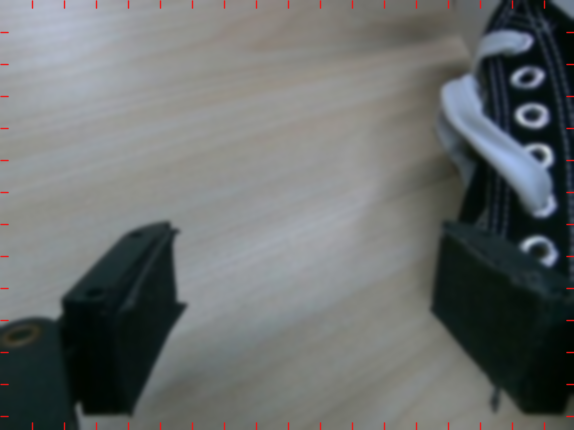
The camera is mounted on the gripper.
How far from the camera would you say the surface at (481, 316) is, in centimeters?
8.1 cm
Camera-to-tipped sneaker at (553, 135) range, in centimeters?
13.2 cm
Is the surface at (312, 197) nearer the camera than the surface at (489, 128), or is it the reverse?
the surface at (489, 128)
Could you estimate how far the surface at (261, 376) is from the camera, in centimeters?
12.7 cm
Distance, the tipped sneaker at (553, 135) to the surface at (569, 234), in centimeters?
3.3 cm
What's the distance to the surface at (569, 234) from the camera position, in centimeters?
12.3 cm
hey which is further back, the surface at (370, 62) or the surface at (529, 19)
the surface at (370, 62)
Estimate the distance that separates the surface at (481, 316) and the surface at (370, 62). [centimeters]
17.7 cm
